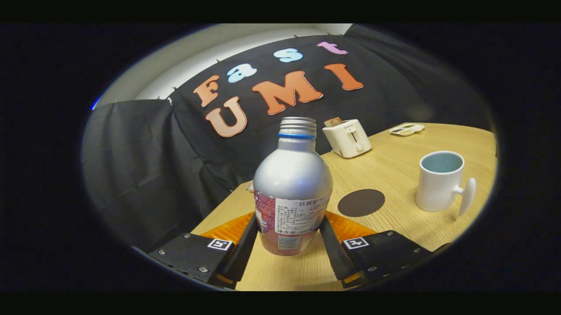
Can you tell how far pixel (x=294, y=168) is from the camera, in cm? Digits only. 10.0
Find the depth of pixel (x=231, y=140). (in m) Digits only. 0.999
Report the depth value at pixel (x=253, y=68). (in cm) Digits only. 78.0
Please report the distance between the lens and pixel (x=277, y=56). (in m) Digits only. 0.722
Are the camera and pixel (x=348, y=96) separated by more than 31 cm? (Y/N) Y
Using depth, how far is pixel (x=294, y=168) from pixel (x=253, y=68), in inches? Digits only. 41.2
